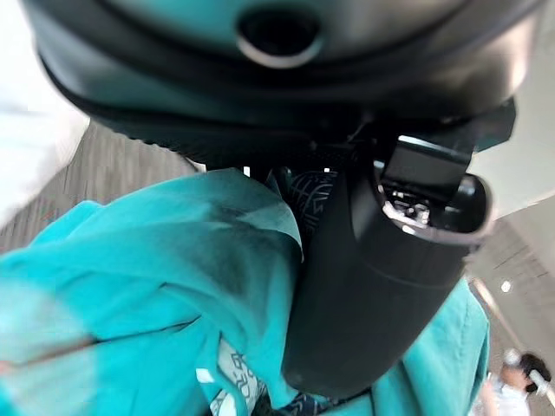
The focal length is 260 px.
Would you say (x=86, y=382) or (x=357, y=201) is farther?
(x=86, y=382)

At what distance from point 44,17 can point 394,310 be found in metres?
0.092

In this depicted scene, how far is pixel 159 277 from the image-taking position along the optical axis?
0.072 m

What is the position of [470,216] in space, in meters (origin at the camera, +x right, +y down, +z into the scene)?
(0.042, 0.000, 0.061)

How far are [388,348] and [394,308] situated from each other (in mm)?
17

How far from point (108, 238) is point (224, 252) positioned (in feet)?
0.127

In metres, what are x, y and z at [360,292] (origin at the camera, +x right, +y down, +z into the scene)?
(0.017, 0.018, 0.064)

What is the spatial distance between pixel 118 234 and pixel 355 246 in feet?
0.243

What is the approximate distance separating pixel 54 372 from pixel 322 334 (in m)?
0.094

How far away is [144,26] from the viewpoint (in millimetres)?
44

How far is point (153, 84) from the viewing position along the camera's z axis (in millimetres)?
51

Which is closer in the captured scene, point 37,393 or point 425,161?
point 425,161

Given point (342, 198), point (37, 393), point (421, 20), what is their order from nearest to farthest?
1. point (421, 20)
2. point (342, 198)
3. point (37, 393)

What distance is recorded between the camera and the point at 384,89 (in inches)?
2.00

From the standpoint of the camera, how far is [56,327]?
9.0 cm

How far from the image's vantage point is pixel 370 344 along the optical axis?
0.073 m

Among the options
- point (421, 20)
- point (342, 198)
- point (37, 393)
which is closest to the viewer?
point (421, 20)

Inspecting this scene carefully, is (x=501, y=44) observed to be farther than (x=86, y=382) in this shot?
No

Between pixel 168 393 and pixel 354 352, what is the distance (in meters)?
0.063

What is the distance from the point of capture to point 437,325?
0.101 meters

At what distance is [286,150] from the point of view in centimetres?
7.5

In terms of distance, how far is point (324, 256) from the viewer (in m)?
0.070

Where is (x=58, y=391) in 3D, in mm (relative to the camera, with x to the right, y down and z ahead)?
(-79, 59, 88)
